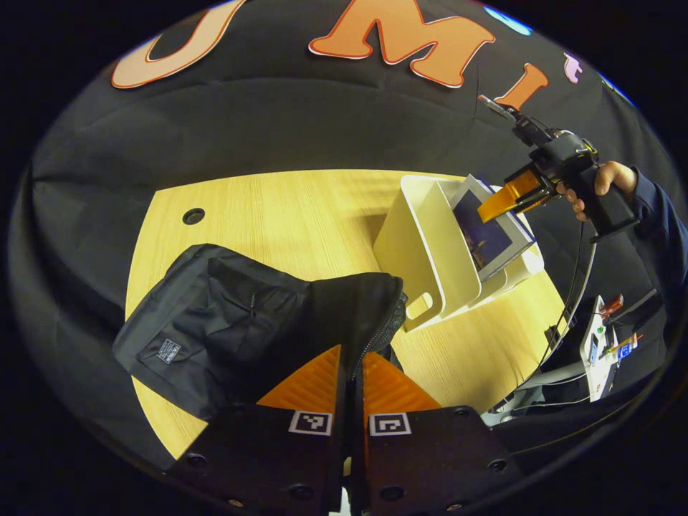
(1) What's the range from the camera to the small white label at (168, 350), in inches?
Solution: About 9.0 in.
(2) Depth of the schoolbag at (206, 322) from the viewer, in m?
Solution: About 0.278 m.
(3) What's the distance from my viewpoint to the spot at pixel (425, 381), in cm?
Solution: About 35.2 cm.
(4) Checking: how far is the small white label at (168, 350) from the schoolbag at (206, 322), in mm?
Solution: About 82 mm.
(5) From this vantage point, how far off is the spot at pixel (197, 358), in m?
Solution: About 0.243 m.
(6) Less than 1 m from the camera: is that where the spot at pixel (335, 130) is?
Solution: Yes.
